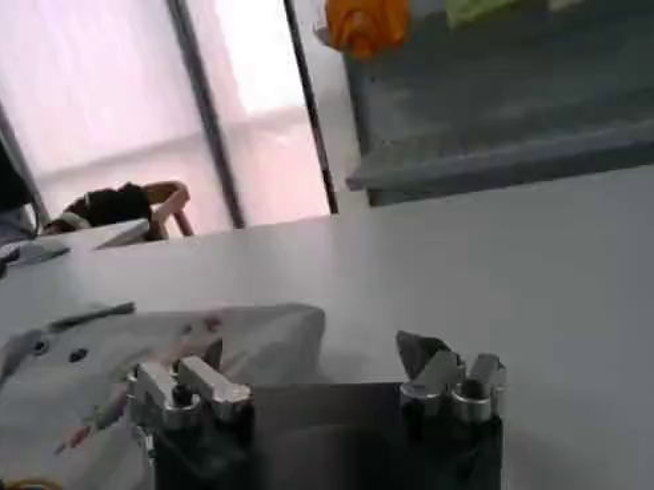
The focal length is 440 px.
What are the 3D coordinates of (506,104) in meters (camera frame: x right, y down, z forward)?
(0.527, -0.413, 1.333)

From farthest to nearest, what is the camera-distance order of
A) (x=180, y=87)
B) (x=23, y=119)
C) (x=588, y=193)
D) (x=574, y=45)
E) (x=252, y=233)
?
(x=23, y=119) > (x=180, y=87) > (x=574, y=45) > (x=252, y=233) > (x=588, y=193)

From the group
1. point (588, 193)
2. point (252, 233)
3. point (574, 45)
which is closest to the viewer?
point (588, 193)

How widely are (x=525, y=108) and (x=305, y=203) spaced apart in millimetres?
894

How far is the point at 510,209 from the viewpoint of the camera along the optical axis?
1.589ft

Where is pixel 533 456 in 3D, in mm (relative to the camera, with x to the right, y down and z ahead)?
(87, 90, 189)

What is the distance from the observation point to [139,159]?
2062 mm

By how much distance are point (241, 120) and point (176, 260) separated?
4.418 feet

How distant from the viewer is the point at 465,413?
12.6 cm

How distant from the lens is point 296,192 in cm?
187.1

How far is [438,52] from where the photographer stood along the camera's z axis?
1.33 meters

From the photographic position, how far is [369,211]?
60.9 cm

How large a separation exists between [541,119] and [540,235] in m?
0.95

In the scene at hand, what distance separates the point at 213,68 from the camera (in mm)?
1783

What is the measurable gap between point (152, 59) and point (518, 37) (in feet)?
4.67

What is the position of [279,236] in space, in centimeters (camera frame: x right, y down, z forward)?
(-6.5, -1.1, 59.2)

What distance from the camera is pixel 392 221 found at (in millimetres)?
541

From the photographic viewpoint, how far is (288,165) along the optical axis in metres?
1.84

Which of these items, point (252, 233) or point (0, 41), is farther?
point (0, 41)

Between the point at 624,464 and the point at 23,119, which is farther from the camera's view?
the point at 23,119

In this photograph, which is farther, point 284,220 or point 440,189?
point 284,220

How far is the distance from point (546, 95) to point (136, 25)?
1596mm

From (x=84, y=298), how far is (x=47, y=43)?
199.4 cm
